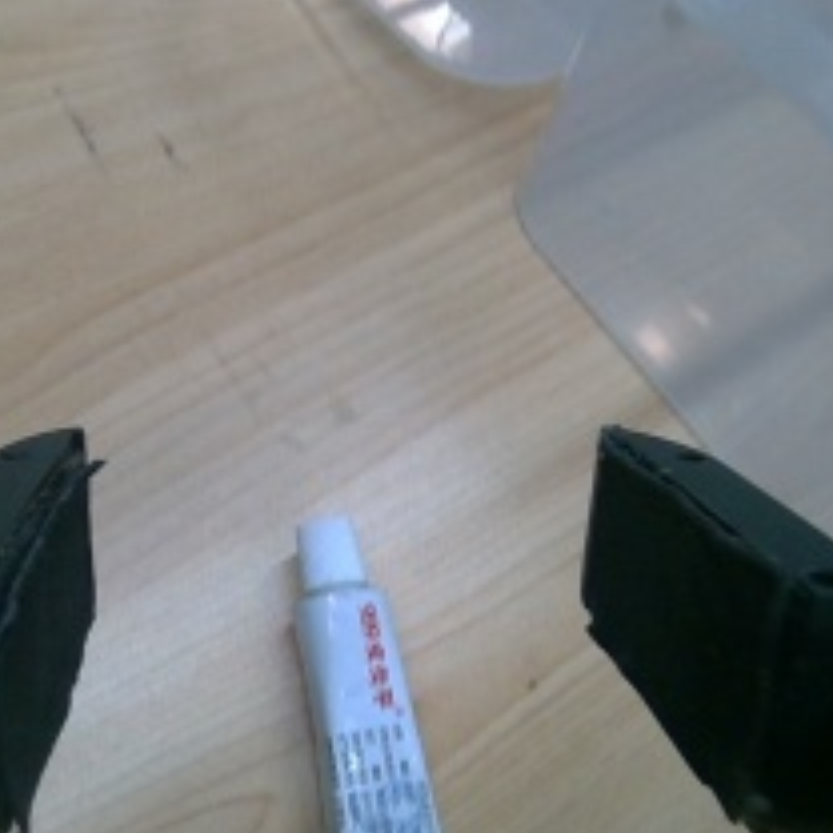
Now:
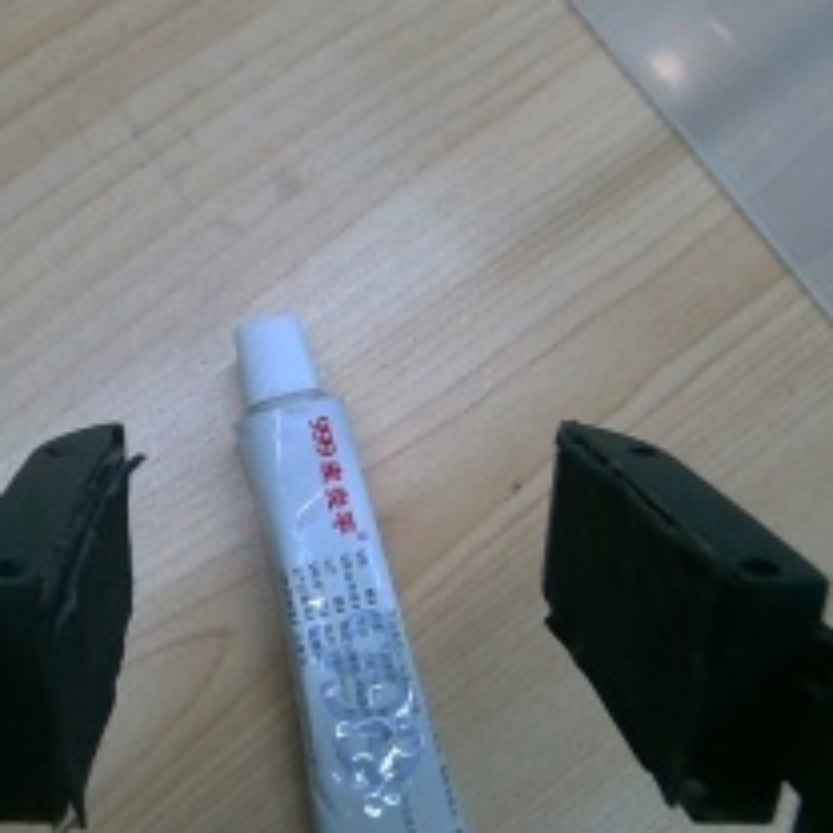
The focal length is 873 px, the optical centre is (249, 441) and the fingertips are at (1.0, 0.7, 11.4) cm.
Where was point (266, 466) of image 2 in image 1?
[317, 642]
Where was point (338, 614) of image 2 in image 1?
[375, 782]
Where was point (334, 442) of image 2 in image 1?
[378, 627]
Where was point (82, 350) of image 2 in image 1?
[161, 535]
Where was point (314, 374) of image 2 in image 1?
[362, 569]
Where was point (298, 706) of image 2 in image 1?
out of view
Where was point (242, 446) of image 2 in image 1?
[295, 626]
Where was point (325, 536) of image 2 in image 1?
[366, 709]
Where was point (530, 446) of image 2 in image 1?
[544, 648]
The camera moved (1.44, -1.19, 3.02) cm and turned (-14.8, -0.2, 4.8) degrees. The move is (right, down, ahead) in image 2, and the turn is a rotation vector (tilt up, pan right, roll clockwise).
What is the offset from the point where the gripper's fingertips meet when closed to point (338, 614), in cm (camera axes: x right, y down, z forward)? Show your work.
Same point in image 1: (375, 782)
Lens distortion: small
Without the rotation = (375, 782) rotated by (14.8, 0.2, -4.8) degrees = (388, 531)
Shift in y = 531 - 614 = -83 px
Pixels from centre = 531 - 441 = 90 px
Depth = (focal length * move down - pixels from centre * move ahead) / shift = (873 * (-1.19) - 90 * 3.02) / (-83) = (-1038.87 - 271.8) / (-83) = -1310.67 / (-83) = 15.8 cm
Right of the camera = (x - centre x) * depth / focal length = (338 - 249) * 15.8 / 873 = 1.6 cm
Down from the camera = (y - centre y) * depth / focal length = (614 - 441) * 15.8 / 873 = 3.1 cm
From the fingertips = (right, down, depth) - fingertips = (1.6, 3.1, 15.8) - (1.0, 0.7, 11.4) = (0.6, 2.4, 4.4) cm
Would the fingertips close on that exact spot? no
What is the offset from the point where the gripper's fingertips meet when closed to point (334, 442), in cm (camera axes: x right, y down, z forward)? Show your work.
Same point in image 1: (378, 627)
Lens distortion: small
Without the rotation = (378, 627) rotated by (14.8, 0.2, -4.8) degrees = (384, 388)
Shift in y = 388 - 442 = -54 px
Pixels from centre = 388 - 441 = -53 px
Depth = (focal length * move down - pixels from centre * move ahead) / shift = (873 * (-1.19) - (-53) * 3.02) / (-54) = (-1038.87 - (-160.06)) / (-54) = -878.81 / (-54) = 16.3 cm
Right of the camera = (x - centre x) * depth / focal length = (334 - 249) * 16.3 / 873 = 1.6 cm
Down from the camera = (y - centre y) * depth / focal length = (442 - 441) * 16.3 / 873 = 0.0 cm
From the fingertips = (right, down, depth) - fingertips = (1.6, 0.0, 16.3) - (1.0, 0.7, 11.4) = (0.6, -0.7, 4.9) cm
Would the fingertips close on that exact spot? no
